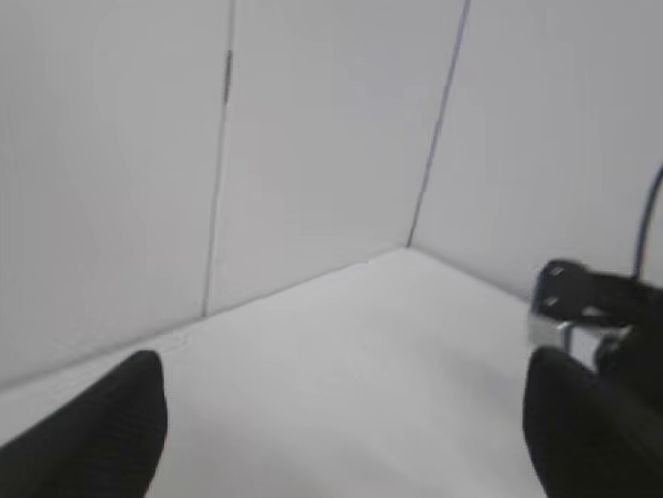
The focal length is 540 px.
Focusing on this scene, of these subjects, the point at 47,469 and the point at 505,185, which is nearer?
the point at 47,469

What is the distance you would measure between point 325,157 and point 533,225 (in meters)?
0.318

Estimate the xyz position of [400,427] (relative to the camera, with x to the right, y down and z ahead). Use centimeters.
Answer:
(6.2, 15.9, 49.7)

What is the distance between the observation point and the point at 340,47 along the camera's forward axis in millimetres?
592

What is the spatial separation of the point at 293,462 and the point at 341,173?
0.361 meters

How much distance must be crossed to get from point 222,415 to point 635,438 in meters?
0.429

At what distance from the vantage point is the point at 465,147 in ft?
2.621

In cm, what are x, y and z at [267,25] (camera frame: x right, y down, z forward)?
(-6.0, -20.9, 50.5)

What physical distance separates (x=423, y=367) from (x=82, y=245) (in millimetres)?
355

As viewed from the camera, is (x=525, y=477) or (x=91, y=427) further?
(x=525, y=477)

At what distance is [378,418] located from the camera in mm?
503

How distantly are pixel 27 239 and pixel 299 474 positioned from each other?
272 millimetres

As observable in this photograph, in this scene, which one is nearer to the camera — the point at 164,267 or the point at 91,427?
the point at 91,427

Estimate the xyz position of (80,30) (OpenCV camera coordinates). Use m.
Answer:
(-0.174, -0.152, 0.378)

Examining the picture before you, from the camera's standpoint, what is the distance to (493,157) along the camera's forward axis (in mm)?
775

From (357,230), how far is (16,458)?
689 millimetres

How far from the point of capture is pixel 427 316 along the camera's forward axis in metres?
0.691

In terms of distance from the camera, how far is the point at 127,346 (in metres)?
0.523

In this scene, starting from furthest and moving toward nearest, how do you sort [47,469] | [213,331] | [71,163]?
[213,331] → [71,163] → [47,469]

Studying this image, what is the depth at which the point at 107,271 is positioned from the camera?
47.9cm

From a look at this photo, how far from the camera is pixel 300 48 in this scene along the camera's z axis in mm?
548

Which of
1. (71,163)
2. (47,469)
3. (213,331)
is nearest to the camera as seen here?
(47,469)

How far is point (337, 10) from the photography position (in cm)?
56.7
